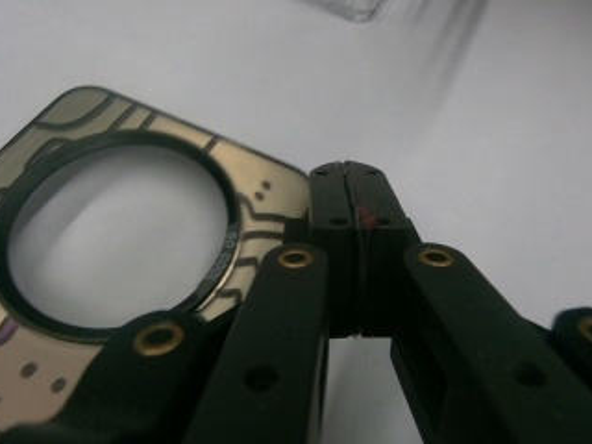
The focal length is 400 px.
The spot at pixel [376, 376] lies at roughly 3.8 inches from the camera.
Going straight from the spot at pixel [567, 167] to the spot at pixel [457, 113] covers 1.6 inches.
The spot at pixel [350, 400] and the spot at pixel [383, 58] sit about 4.6 inches from each other.
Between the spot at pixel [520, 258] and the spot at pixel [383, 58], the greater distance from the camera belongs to the spot at pixel [383, 58].
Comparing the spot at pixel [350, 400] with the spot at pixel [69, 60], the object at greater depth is the spot at pixel [69, 60].
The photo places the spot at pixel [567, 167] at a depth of 5.1 inches.
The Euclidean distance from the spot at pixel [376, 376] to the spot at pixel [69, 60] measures 5.4 inches.
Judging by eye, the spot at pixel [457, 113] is 5.4 inches from the camera.
